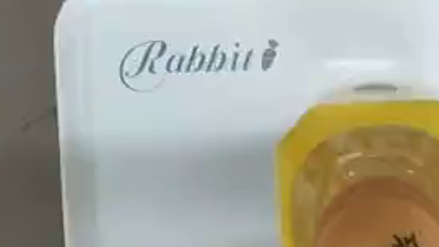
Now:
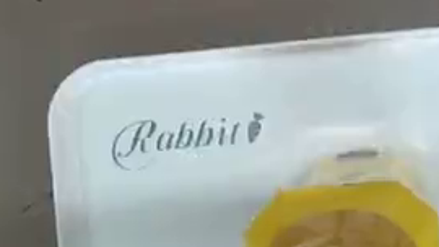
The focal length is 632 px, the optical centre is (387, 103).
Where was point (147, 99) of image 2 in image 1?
[157, 19]
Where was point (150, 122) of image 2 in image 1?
[160, 43]
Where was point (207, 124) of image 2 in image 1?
[220, 48]
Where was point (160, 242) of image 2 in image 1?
[165, 168]
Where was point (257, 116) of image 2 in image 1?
[272, 43]
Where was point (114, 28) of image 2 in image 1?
out of view
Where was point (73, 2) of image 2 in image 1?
out of view
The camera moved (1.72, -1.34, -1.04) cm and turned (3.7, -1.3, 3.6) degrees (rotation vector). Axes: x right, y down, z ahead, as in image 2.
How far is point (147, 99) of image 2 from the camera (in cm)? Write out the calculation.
In image 1: (157, 19)
Lens distortion: small
With the camera's turn undone = (157, 19) rotated by (-3.7, 1.3, -3.6) degrees = (171, 75)
Shift in x = 171 - 147 = 24 px
Pixels from centre = 171 - 387 = -216 px
Depth = (focal length * move right - pixels from centre * move ahead) / shift = (632 * 1.72 - (-216) * (-1.04)) / 24 = (1087.04 - 224.64) / 24 = 862.4 / 24 = 35.9 cm
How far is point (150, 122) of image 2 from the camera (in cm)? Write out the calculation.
In image 1: (160, 43)
Lens distortion: small
With the camera's turn undone = (160, 43) rotated by (-3.7, 1.3, -3.6) degrees = (175, 98)
Shift in x = 175 - 150 = 25 px
Pixels from centre = 175 - 387 = -212 px
Depth = (focal length * move right - pixels from centre * move ahead) / shift = (632 * 1.72 - (-212) * (-1.04)) / 25 = (1087.04 - 220.48) / 25 = 866.56 / 25 = 34.7 cm
